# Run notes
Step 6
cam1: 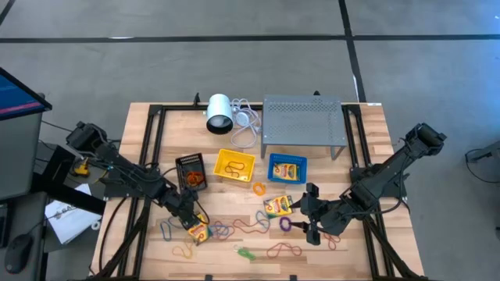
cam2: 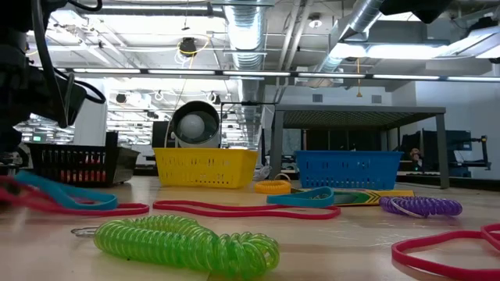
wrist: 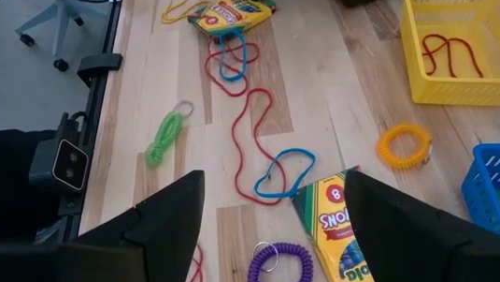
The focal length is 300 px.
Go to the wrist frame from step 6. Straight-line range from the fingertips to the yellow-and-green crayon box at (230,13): thirty-seven centimetres.
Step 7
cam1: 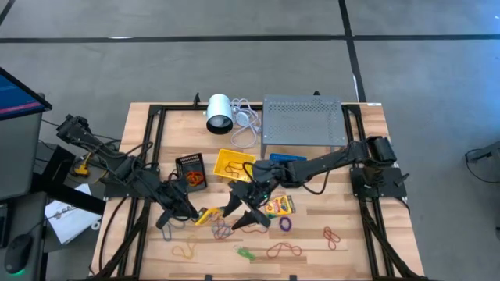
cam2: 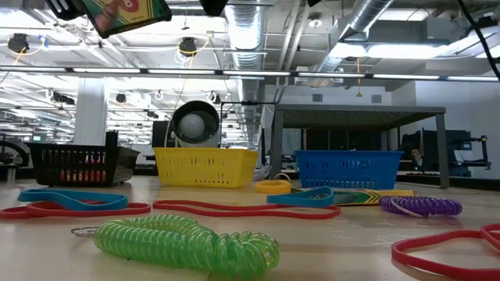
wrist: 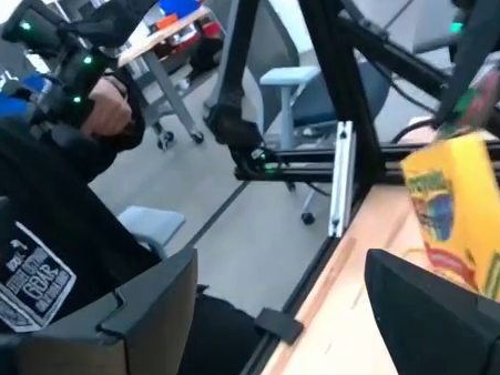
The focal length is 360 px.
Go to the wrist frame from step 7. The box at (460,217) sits six centimetres from the gripper's fingertips.
